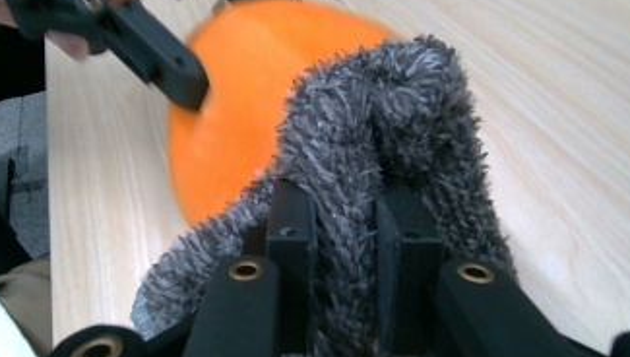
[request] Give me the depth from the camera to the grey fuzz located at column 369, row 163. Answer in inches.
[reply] 3.3 in.
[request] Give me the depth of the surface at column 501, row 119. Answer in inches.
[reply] 10.1 in.
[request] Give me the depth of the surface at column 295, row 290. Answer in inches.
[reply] 2.8 in.
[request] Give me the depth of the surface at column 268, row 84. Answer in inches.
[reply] 4.2 in.
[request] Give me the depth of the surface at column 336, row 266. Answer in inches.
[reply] 3.1 in.
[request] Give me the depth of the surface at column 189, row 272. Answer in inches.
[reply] 3.3 in.
